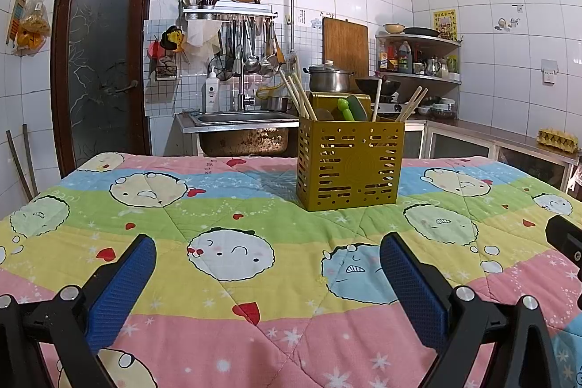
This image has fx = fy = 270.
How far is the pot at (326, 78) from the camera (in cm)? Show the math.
Physical span ~ 22.7 cm
Edges: (310, 75), (349, 77)
Span in pixels = sqrt((349 - 310)**2 + (77 - 75)**2) = 39 px
Depth = focal length * physical span / span in pixels = 270 * 22.7 / 39 = 157.2 cm
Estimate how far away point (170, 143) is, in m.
1.625
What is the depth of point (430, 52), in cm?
186.7
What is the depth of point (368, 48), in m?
1.958
